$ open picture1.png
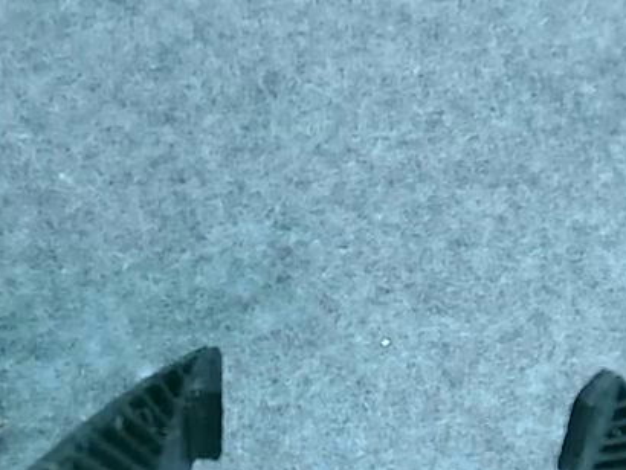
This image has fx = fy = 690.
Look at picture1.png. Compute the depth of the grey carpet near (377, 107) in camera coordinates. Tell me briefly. The camera is 19.9 centimetres from the grey carpet near (377, 107).
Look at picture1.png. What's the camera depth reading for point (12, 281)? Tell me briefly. I'd estimate 17.8 centimetres.
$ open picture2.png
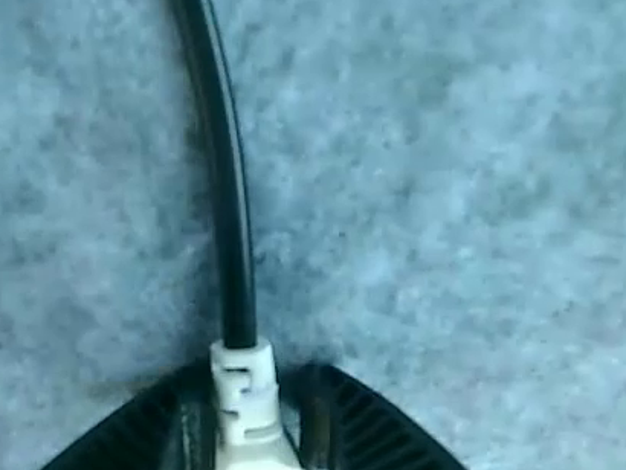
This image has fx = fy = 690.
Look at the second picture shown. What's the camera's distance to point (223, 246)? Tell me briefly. Depth: 10.4 centimetres.
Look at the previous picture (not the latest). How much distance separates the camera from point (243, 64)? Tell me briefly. I'd estimate 19.4 centimetres.
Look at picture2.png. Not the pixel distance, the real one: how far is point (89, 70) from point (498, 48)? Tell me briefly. My estimate is 5.9 centimetres.
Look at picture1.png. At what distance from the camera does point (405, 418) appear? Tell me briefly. 18.9 centimetres from the camera.
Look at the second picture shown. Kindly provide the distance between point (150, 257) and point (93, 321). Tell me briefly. Roughly 1.5 centimetres in a straight line.
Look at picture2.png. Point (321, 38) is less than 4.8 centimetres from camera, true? No
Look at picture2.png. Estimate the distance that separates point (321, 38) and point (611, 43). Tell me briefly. ~4.3 centimetres
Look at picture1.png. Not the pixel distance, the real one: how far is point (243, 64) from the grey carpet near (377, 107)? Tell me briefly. It comes to 4.0 centimetres.
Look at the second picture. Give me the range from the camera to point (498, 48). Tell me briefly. That's 10.3 centimetres.
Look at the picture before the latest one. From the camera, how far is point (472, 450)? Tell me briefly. About 19.1 centimetres from the camera.
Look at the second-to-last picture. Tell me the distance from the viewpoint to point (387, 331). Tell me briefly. 19.1 centimetres from the camera.
